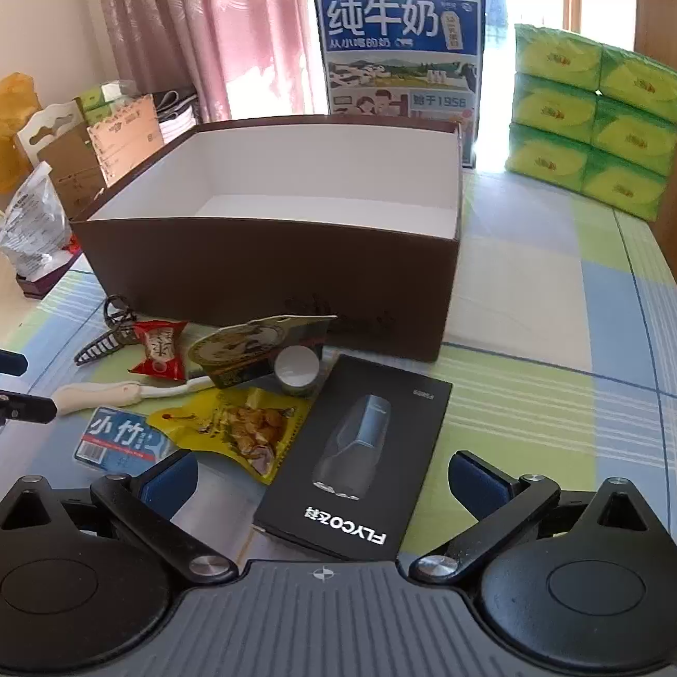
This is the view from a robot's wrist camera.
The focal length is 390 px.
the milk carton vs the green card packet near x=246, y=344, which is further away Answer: the milk carton
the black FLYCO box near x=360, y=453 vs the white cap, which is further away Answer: the white cap
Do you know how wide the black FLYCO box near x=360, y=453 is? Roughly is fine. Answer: approx. 0.08 metres
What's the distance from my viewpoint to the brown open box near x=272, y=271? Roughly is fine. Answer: approx. 0.27 metres
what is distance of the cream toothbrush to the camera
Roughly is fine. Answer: approx. 0.30 metres
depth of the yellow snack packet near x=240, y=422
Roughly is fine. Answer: approx. 0.26 metres
